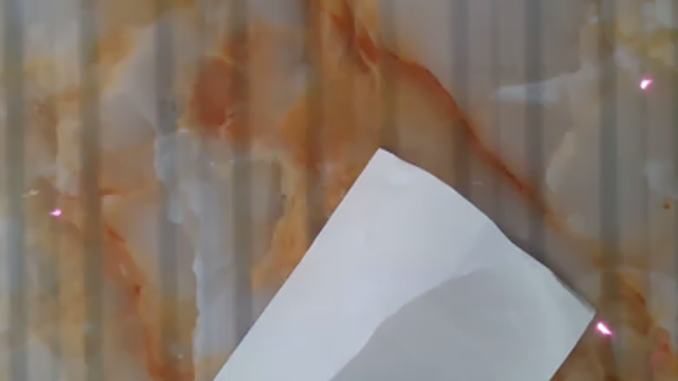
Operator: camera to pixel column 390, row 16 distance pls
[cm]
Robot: Roughly 42.8 centimeters from the viewpoint.
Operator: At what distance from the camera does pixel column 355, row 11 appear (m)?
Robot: Pixel column 355, row 11 sits about 0.429 meters away.
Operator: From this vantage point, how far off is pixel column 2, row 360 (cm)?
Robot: Depth: 43.0 centimeters.
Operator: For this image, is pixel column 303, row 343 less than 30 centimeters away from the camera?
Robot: no
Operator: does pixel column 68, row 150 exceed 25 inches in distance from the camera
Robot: no
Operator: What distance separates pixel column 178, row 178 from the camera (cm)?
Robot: Maybe 43.0 centimeters.
